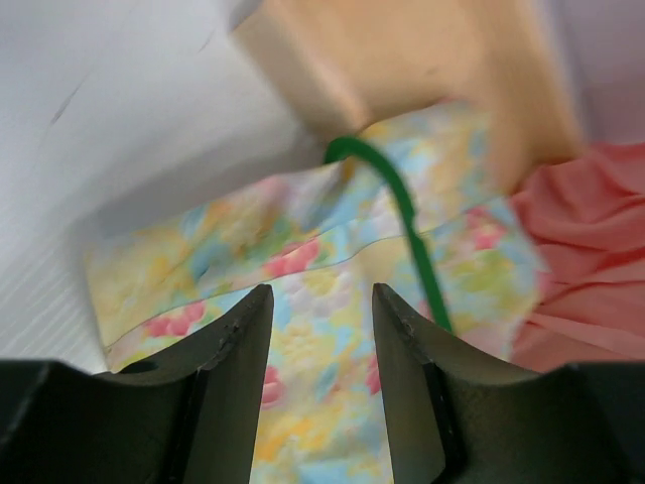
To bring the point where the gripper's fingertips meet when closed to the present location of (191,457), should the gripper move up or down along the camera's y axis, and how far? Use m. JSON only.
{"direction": "down", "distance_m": 0.020}

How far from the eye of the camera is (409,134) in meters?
0.293

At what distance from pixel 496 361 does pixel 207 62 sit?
25.2 centimetres

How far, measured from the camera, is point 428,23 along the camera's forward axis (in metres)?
0.361

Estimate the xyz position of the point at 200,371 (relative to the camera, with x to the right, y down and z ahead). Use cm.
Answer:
(-2.2, 2.3, 6.9)

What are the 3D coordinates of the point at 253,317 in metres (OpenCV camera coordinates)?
(-0.020, 0.021, 0.113)

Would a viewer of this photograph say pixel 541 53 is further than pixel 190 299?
Yes

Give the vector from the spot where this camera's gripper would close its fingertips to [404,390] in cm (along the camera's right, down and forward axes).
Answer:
(2.1, 1.8, -5.5)

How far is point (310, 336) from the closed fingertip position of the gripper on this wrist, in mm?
147

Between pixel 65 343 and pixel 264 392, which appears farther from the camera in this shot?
pixel 264 392

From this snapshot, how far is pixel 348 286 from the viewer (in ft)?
0.940

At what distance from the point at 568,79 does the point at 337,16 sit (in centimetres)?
38.9

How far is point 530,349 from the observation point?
14.85 inches

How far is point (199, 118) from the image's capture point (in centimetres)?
25.6

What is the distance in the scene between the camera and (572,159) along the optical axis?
466 mm

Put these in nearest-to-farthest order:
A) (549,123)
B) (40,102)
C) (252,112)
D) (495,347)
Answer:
(40,102)
(252,112)
(495,347)
(549,123)

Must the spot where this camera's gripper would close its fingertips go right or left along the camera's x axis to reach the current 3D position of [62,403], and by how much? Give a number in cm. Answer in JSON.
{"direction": "left", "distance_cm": 2.3}

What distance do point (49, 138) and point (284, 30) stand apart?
0.480ft

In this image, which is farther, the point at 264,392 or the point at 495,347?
the point at 495,347

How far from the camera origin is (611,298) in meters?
0.356

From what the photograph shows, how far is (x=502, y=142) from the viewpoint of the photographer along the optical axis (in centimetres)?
43.9

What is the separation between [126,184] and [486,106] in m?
0.360

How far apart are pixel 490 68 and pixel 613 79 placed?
233 millimetres

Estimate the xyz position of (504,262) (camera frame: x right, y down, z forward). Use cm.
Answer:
(16.1, 1.8, 34.9)

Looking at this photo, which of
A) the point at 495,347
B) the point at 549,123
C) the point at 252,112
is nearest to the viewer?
the point at 252,112

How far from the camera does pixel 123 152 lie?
0.231 metres

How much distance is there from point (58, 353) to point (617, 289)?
443 mm
